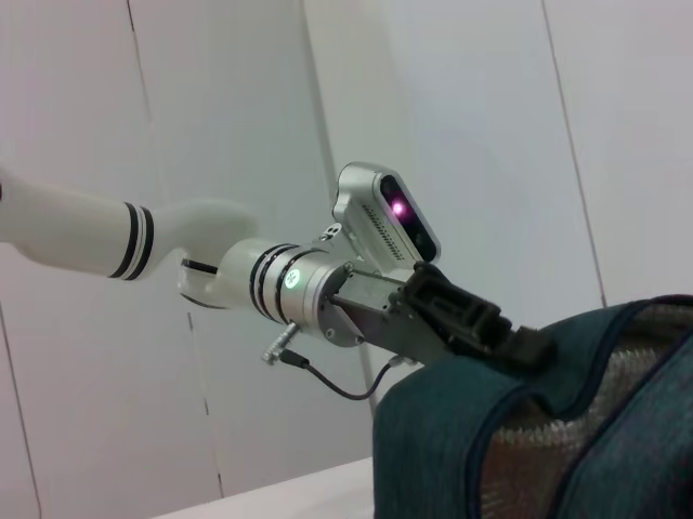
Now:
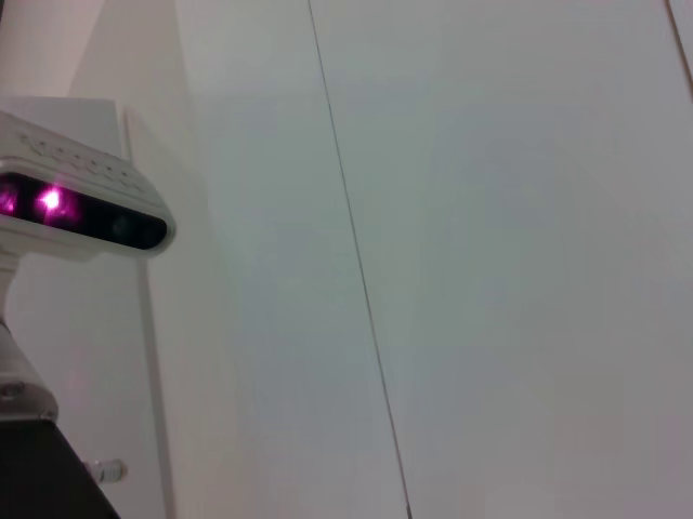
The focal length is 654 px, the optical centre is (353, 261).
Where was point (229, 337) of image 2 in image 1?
[418, 154]
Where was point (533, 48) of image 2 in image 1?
out of view
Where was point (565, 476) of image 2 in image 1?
out of view
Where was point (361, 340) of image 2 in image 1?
[558, 136]
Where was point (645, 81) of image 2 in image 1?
out of view
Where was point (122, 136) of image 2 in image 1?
out of view
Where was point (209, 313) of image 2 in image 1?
[398, 133]
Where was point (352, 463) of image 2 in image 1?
[545, 251]
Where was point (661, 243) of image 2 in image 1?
out of view
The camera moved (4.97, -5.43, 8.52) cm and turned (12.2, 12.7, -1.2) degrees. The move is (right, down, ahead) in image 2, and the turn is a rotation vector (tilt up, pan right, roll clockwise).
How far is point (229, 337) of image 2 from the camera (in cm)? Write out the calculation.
Same point in image 1: (418, 154)
Lens distortion: small
Without the rotation = (418, 154) rotated by (-12.2, -12.7, 1.2) degrees = (273, 295)
Disparity in x = 273 - 229 = 44 px
Pixels from centre = 273 - 353 = -80 px
Depth = (focal length * move right - pixels from centre * move ahead) / disparity = (654 * 4.97 - (-80) * 8.52) / 44 = (3250.38 - (-681.6)) / 44 = 3931.98 / 44 = 89.4 cm
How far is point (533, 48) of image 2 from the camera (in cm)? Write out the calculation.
Same point in image 1: out of view, so can't triangulate
Depth ≈ 47.9 cm
